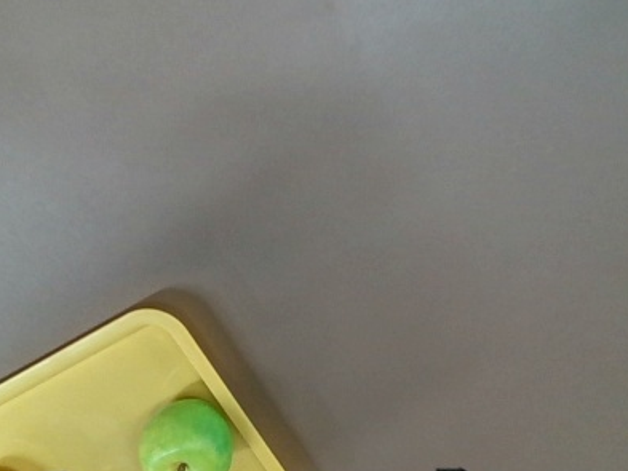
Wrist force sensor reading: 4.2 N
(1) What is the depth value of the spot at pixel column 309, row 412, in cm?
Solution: approximately 57.1 cm
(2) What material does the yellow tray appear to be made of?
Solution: Plastic
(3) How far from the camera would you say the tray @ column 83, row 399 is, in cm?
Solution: approximately 57.0 cm
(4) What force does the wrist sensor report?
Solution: The wrist sensor reports a force of 4.2 N.
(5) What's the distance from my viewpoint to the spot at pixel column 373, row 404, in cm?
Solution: approximately 56.7 cm
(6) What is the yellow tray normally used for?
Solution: Holding or carrying items
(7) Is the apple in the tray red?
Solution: No, the apple is green.
